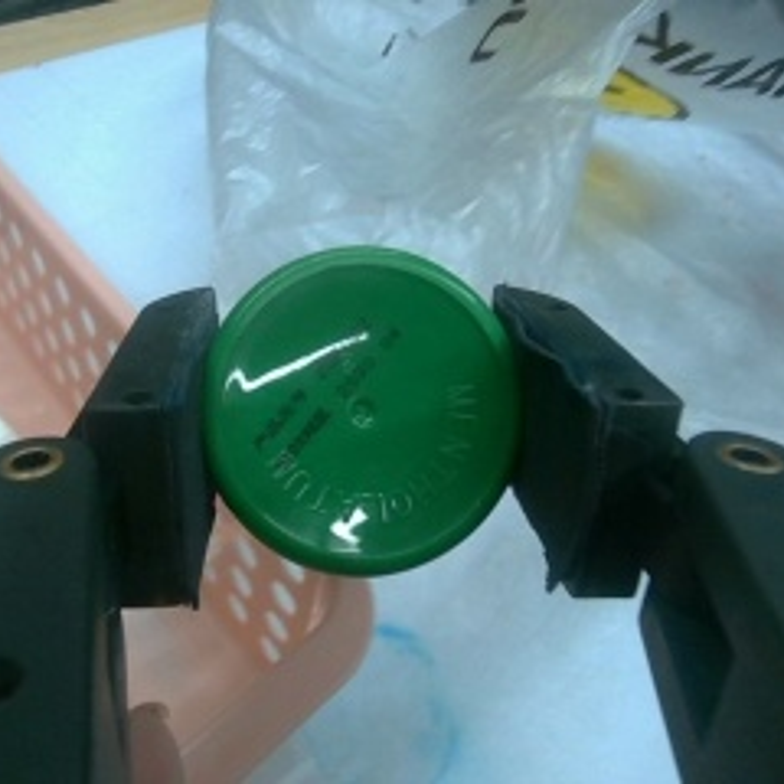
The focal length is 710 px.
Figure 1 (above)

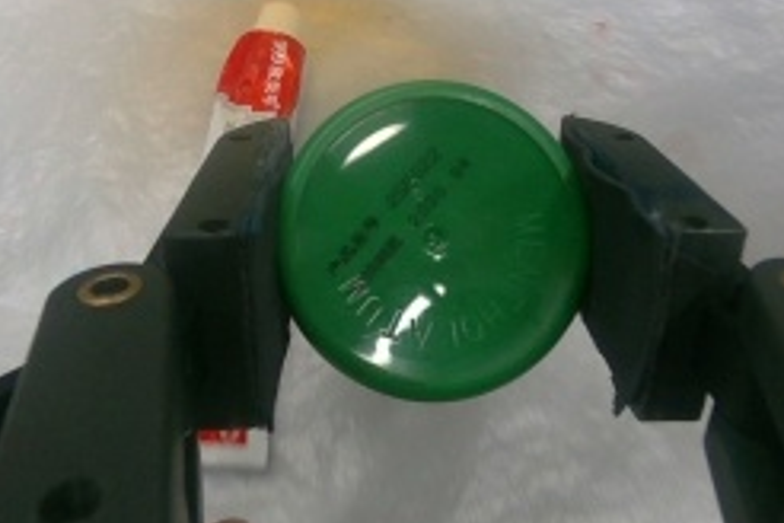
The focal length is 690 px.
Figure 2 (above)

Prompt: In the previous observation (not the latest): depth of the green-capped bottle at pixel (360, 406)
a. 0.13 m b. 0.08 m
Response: b. 0.08 m

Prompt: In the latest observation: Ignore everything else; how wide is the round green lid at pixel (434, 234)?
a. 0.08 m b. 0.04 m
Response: b. 0.04 m

